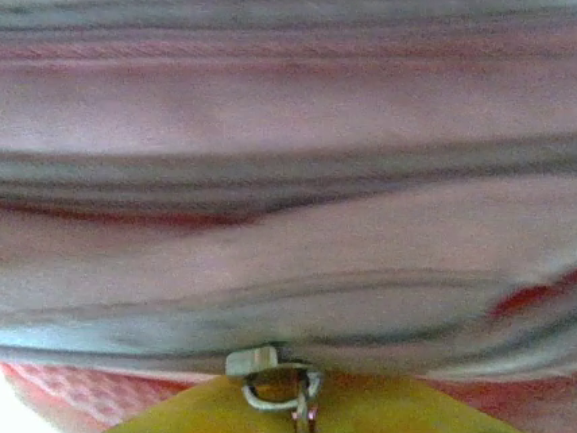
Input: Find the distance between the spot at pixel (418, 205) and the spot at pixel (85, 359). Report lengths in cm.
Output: 5.8 centimeters
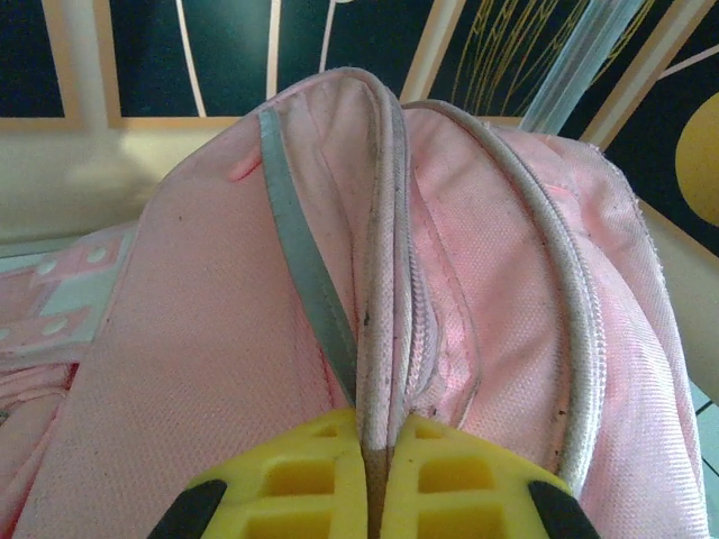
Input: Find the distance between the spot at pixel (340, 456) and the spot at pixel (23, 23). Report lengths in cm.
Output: 40.3 centimeters
